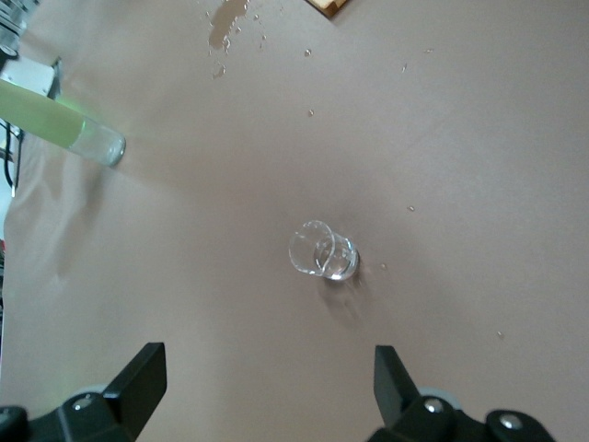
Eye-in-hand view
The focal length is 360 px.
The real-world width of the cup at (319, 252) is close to 5cm.
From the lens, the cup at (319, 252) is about 38cm away.
